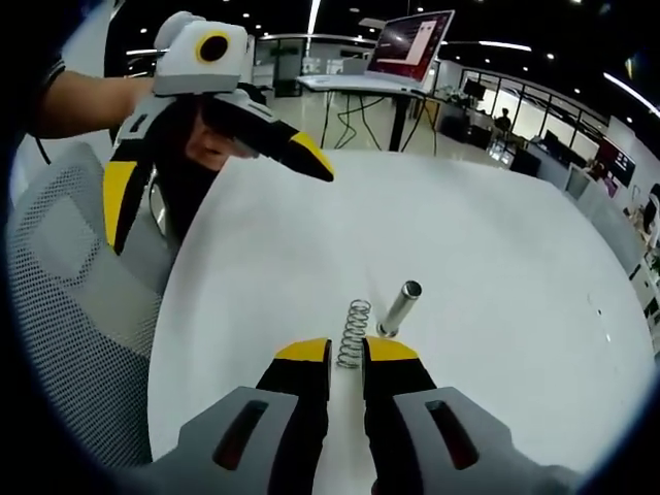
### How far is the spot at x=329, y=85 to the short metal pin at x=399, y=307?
407 mm

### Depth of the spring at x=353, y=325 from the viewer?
155 mm

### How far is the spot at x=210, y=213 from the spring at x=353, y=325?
218 mm

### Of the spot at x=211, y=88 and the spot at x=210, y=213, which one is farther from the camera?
The spot at x=210, y=213

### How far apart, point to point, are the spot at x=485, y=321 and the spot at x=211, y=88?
311 mm

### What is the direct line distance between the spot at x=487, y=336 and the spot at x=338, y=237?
176 mm

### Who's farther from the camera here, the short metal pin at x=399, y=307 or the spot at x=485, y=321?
The spot at x=485, y=321

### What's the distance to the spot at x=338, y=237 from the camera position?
226 mm

